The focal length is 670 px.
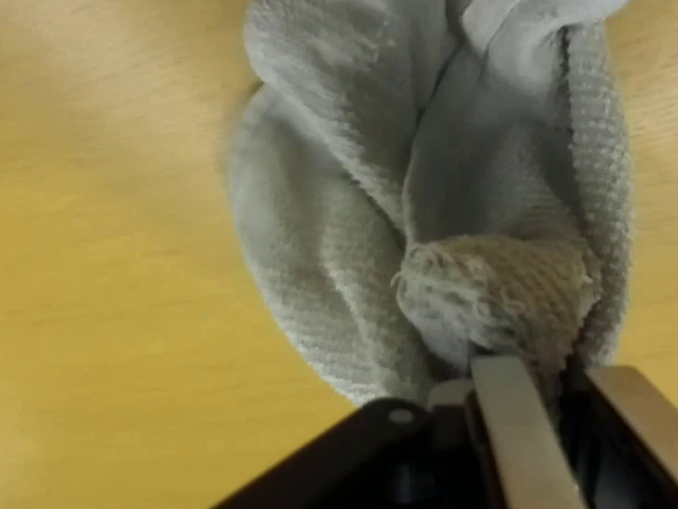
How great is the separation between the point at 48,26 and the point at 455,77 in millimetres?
193

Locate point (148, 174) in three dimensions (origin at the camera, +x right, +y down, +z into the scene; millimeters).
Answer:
(-99, -42, 364)

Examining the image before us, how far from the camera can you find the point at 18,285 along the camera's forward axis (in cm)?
45.2

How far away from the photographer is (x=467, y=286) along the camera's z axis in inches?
5.90

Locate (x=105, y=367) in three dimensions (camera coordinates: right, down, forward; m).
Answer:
(-0.169, 0.082, 0.501)

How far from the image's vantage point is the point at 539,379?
5.84 inches

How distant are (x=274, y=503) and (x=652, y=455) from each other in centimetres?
5.7

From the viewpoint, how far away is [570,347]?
5.86 inches

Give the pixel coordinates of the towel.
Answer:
[333,236]

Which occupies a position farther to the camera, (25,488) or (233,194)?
(25,488)

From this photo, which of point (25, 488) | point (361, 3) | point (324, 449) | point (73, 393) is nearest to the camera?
point (324, 449)

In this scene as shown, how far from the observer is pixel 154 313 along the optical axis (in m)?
0.446

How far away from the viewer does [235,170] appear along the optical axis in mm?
328

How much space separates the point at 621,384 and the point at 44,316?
0.428 metres

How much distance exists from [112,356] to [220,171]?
8.13 inches

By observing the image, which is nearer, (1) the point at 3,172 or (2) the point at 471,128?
(2) the point at 471,128

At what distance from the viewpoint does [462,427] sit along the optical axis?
0.121 metres

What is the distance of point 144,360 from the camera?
0.486 m
